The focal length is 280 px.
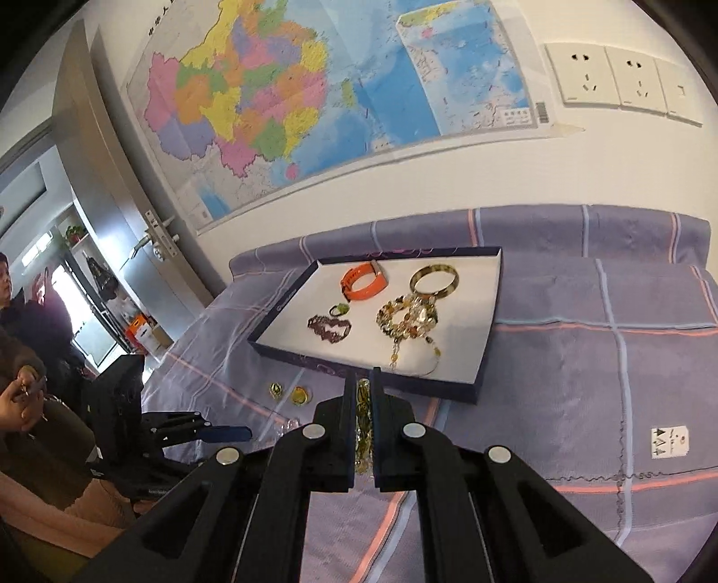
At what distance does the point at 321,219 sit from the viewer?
506 mm

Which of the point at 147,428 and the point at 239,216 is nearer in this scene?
the point at 147,428

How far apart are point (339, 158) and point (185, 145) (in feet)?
1.498

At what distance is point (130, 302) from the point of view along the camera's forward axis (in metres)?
2.581

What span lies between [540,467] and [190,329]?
0.647 meters

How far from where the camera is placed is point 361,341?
0.308 metres

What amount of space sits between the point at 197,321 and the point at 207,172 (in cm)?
36.3

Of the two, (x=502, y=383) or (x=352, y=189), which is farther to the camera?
(x=352, y=189)

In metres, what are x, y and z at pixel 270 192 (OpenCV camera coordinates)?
(-0.184, -0.243, 0.507)

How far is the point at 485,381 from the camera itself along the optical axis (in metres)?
0.210

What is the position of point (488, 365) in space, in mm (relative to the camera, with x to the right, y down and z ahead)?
(112, 48, 221)

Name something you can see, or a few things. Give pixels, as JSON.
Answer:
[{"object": "orange band", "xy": [363, 284]}, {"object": "bangle", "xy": [435, 280]}]

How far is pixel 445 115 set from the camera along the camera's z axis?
0.281 meters

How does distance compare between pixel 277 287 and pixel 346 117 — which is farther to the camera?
pixel 277 287

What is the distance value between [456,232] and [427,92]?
8.09 inches

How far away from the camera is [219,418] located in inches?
11.76

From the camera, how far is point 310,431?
77 mm

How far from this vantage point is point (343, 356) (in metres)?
0.303
